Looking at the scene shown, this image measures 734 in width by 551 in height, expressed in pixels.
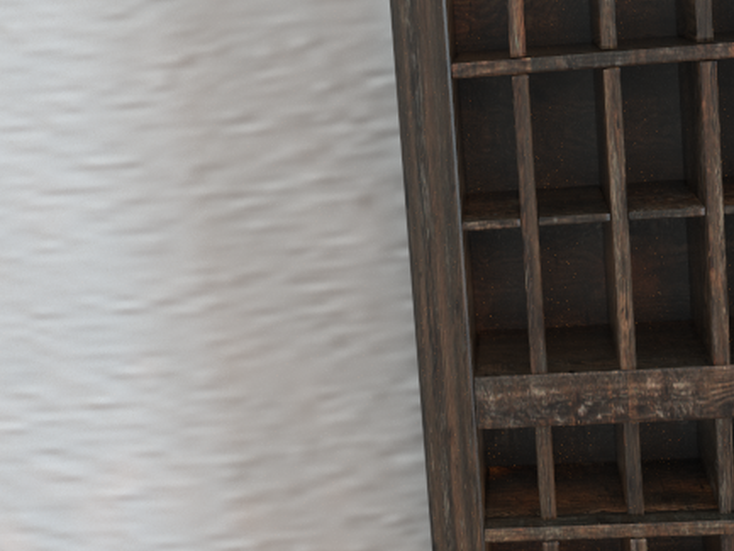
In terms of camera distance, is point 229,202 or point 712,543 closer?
point 712,543

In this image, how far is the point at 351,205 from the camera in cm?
46

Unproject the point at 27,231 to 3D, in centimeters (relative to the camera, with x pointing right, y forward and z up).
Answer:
(-11, 48, 1)

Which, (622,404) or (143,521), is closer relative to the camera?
(622,404)

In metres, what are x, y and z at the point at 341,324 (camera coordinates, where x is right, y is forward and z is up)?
(-0.01, 0.47, -0.02)

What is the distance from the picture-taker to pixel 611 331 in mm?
431

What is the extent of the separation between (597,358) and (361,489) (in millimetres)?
102

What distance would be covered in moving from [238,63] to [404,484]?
14cm

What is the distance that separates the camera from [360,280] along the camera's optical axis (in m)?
0.47

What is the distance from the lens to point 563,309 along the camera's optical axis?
45 centimetres

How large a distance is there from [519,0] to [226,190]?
127 millimetres

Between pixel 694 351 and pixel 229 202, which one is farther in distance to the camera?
pixel 229 202

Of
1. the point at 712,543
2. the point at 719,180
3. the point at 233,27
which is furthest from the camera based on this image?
the point at 233,27

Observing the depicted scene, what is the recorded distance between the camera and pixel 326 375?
47 centimetres

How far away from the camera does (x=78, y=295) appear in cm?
48

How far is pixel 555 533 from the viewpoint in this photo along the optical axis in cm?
41

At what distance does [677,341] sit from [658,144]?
0.19 ft

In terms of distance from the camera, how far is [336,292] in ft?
1.54

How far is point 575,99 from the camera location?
0.44m

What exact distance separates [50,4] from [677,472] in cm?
24

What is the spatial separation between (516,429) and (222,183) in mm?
117

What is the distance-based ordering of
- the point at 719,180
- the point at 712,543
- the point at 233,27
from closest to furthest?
1. the point at 719,180
2. the point at 712,543
3. the point at 233,27

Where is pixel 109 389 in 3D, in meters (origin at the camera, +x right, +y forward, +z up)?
(-0.08, 0.48, -0.04)
